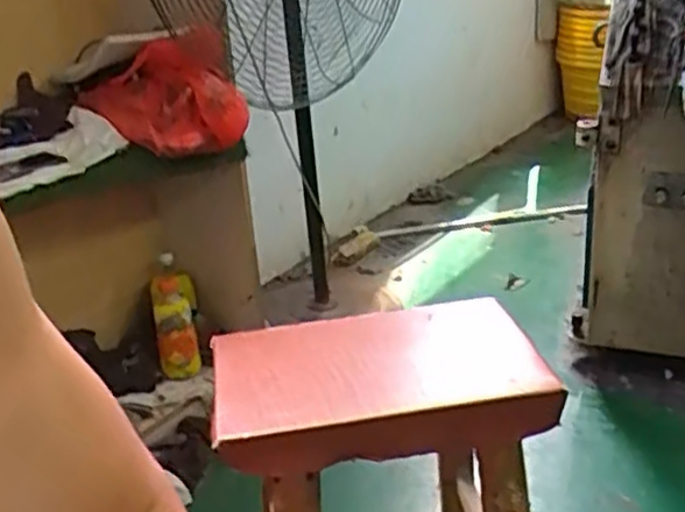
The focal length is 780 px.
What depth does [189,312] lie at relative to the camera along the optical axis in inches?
65.97

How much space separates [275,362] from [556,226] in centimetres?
206.4

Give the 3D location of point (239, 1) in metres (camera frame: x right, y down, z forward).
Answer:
(-0.212, -0.523, 1.606)

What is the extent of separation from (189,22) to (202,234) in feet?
1.648

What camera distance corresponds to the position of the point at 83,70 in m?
1.629

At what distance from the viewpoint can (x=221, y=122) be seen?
1455 mm

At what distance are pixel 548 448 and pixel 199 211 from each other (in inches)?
34.85

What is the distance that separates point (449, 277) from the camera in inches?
97.43

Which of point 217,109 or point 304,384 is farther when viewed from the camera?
point 217,109

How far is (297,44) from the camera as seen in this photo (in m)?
1.760

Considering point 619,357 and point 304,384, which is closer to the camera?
point 304,384

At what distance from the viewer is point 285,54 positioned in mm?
1739

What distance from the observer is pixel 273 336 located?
965mm

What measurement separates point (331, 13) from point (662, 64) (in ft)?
2.342

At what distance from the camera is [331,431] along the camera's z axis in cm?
79.0

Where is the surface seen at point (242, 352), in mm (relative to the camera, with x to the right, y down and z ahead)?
(-120, 115, 938)

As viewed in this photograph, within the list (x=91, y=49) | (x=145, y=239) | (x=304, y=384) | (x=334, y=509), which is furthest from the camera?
(x=145, y=239)

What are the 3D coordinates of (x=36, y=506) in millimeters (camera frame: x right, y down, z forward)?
(-116, 95, 295)

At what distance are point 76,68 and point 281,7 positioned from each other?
467mm

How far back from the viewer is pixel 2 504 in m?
0.283

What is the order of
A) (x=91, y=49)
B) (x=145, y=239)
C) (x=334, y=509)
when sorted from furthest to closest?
1. (x=145, y=239)
2. (x=91, y=49)
3. (x=334, y=509)

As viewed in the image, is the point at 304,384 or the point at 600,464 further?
the point at 600,464

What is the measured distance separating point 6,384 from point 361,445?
0.590m
